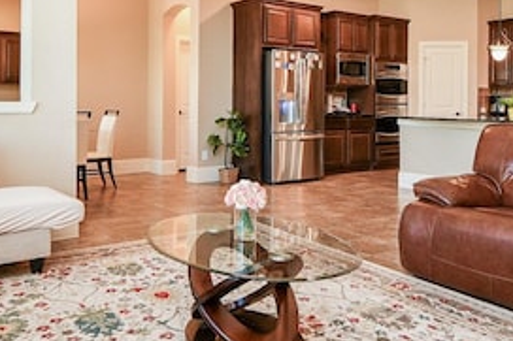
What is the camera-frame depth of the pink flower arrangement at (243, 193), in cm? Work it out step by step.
Edges: (224, 197), (267, 197)
Actual size across the line of sight ≈ 20.2 cm
Size in pixels = 267 − 224 = 43 px
Focal length ≈ 530 px
Depth = focal length × actual size / size in pixels = 530 × 20.2 / 43 = 249.0 cm
